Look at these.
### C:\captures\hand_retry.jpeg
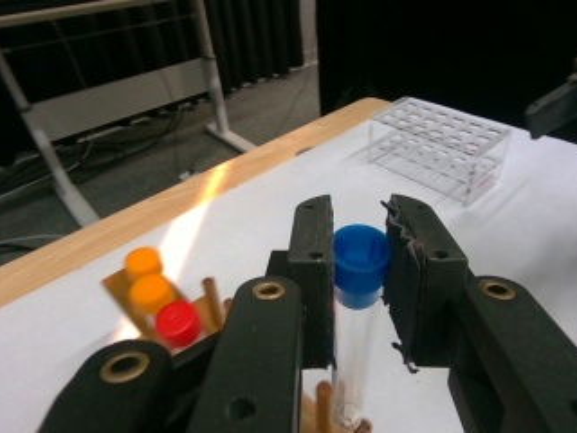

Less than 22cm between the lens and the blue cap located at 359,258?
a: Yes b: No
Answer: a: Yes
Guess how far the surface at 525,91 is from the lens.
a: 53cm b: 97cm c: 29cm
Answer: b: 97cm
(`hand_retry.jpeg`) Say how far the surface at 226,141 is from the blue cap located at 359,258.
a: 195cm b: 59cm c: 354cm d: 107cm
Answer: a: 195cm
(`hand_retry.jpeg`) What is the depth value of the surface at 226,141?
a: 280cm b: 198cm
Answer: b: 198cm
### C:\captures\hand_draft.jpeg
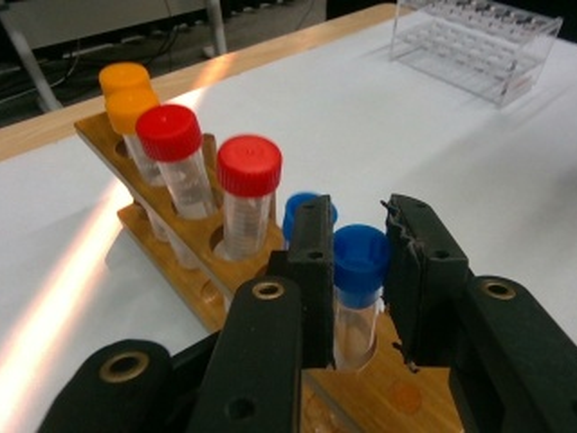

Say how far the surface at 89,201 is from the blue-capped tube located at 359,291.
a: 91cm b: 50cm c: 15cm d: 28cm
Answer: d: 28cm
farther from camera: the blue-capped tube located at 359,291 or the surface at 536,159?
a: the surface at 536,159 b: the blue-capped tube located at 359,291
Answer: a: the surface at 536,159
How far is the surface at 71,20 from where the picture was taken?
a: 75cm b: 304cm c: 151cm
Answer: c: 151cm
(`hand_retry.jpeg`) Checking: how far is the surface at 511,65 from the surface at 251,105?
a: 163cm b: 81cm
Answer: a: 163cm
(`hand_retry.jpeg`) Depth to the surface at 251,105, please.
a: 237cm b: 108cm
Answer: a: 237cm
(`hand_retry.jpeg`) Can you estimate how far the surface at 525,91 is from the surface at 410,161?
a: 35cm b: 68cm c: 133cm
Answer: b: 68cm
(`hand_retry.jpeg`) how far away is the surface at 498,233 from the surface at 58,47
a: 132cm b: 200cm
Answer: b: 200cm
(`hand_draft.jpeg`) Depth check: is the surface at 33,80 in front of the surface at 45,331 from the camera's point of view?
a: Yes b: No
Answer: b: No
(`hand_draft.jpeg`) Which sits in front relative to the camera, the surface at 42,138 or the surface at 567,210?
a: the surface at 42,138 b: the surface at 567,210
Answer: b: the surface at 567,210
